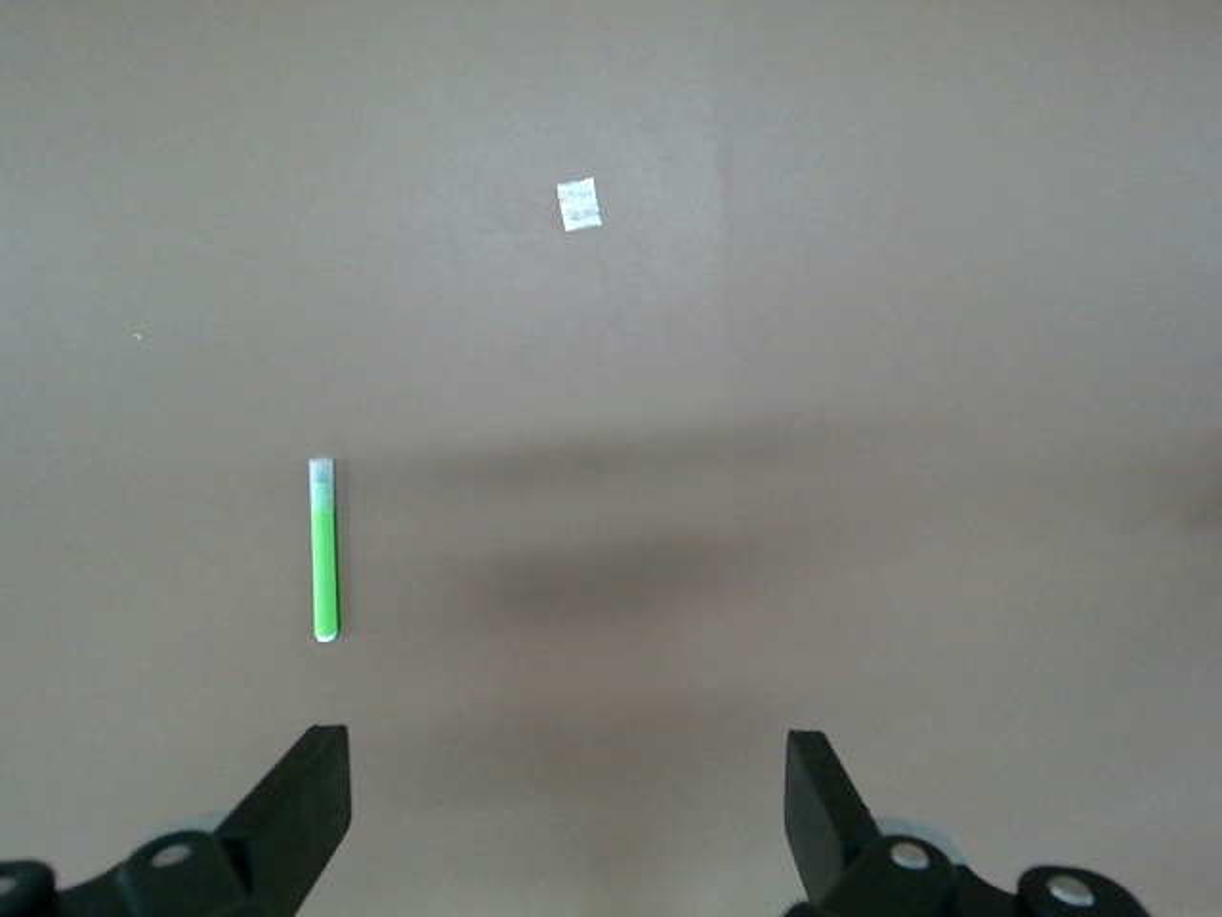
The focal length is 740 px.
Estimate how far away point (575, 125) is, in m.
0.465
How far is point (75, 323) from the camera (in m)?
0.486
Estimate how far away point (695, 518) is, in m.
0.520
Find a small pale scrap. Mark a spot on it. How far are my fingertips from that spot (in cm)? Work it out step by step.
Where the fingertips would meet: at (570, 746), depth ≈ 16.4 cm
Small pale scrap: at (579, 201), depth ≈ 47.5 cm
Ahead = object depth - fingertip depth = 47.5 - 16.4 = 31.1 cm
Right of the fingertips ≈ -1.4 cm
Down from the fingertips ≈ -23.3 cm
Straight-line distance = √(ahead² + right² + down²) = √(31.1² + (-1.4)² + (-23.3)²) = 38.9 cm
